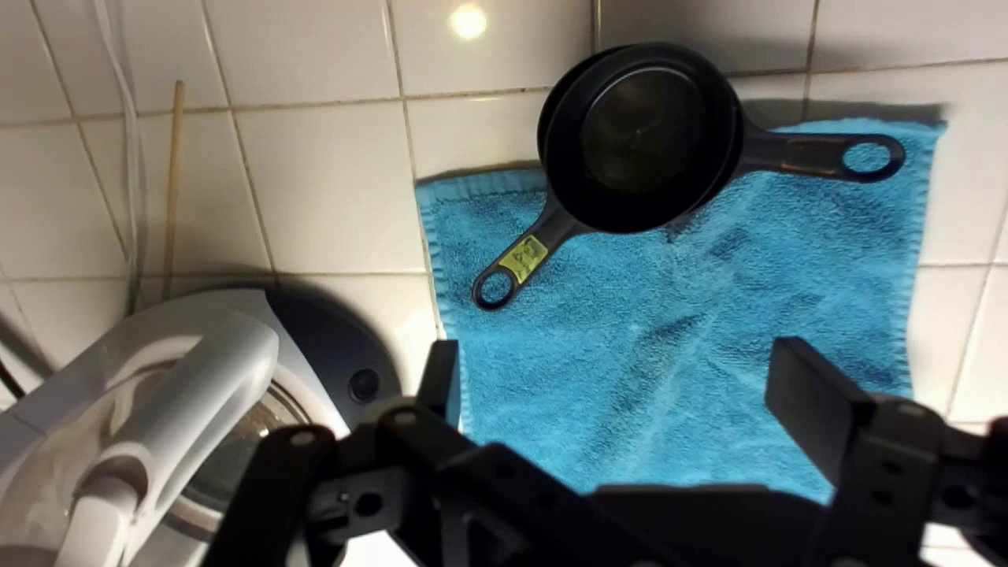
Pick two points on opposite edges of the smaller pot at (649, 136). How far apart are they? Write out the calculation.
Actual span ≈ 8.8 cm
Edges: (628, 46), (684, 213)
Apparent span = √((684 − 628)² + (213 − 46)²) = 176 px
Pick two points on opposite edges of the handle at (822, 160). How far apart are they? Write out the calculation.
Actual span ≈ 2.1 cm
Edges: (821, 177), (824, 134)
Apparent span = √((824 − 821)² + (177 − 134)²) = 43 px
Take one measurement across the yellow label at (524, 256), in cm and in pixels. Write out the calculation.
Actual span ≈ 2.3 cm
Edges: (511, 271), (540, 241)
Apparent span = √((540 − 511)² + (271 − 241)²) = 42 px
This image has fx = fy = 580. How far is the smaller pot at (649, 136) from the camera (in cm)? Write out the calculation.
Distance from the camera = focal length × actual span / apparent span = 580 × 8.8 / 176 = 29.0 cm
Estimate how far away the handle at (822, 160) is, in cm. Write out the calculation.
Distance from the camera = focal length × actual span / apparent span = 580 × 2.1 / 43 = 28.3 cm
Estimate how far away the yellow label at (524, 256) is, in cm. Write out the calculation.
Distance from the camera = focal length × actual span / apparent span = 580 × 2.3 / 42 = 31.8 cm
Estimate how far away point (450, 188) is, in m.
0.358
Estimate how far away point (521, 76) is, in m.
0.325
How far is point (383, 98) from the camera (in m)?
0.344
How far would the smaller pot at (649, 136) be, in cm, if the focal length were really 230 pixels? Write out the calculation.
Distance from the camera = focal length × actual span / apparent span = 230 × 8.8 / 176 = 11.5 cm
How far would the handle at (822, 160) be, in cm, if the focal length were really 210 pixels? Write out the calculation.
Distance from the camera = focal length × actual span / apparent span = 210 × 2.1 / 43 = 10.3 cm
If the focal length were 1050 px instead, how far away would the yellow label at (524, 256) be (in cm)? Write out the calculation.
Distance from the camera = focal length × actual span / apparent span = 1050 × 2.3 / 42 = 57.5 cm
